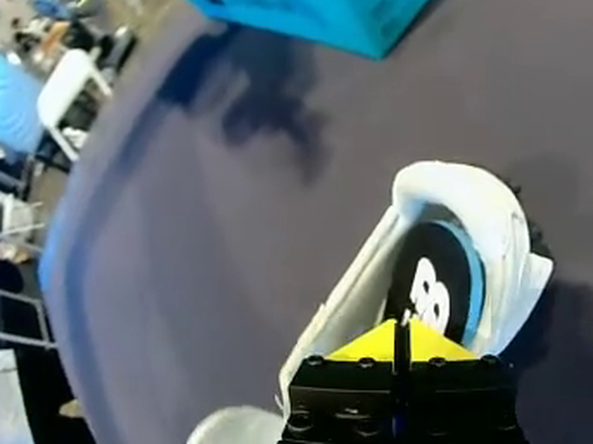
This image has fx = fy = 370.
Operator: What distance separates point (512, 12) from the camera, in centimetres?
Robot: 22.8 centimetres
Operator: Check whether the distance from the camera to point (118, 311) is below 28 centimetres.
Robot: No
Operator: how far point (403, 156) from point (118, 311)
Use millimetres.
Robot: 403 millimetres
